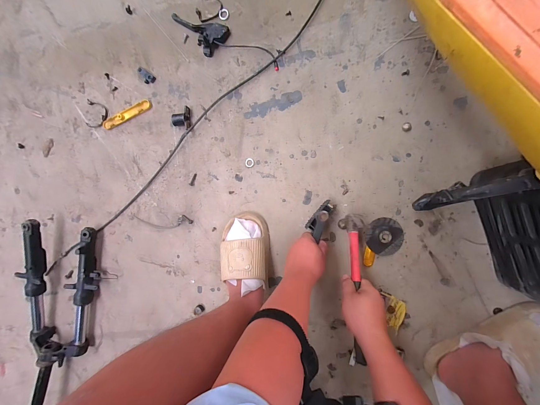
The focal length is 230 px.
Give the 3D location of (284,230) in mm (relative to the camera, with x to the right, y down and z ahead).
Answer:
(36, 71, 588)

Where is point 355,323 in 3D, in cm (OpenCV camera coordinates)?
(14.5, 20.5, 39.2)

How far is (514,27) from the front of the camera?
9.90 inches

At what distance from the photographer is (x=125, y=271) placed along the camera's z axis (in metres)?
0.659

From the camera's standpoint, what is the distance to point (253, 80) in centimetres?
58.1

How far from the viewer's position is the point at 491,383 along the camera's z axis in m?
0.420

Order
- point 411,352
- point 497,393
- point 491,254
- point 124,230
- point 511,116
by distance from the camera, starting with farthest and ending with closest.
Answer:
point 124,230
point 411,352
point 491,254
point 497,393
point 511,116

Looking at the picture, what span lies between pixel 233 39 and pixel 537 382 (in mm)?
1099

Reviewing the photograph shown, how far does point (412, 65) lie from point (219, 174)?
52.1 cm

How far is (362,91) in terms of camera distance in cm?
54.5

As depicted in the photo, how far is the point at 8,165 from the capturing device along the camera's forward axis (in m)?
0.700

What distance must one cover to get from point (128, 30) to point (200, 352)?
0.799 m

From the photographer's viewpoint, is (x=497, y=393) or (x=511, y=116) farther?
(x=497, y=393)

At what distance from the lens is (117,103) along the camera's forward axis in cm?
64.9

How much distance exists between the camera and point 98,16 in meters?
0.647

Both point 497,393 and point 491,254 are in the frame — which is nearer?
point 497,393

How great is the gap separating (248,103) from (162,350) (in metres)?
0.532

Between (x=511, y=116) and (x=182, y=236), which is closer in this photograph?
(x=511, y=116)

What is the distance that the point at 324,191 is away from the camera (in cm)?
56.8

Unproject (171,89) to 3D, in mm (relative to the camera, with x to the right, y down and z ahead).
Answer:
(-264, -302, 619)

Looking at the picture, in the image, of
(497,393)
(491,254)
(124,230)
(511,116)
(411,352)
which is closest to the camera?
(511,116)

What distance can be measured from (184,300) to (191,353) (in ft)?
1.276

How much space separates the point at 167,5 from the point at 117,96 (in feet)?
0.910
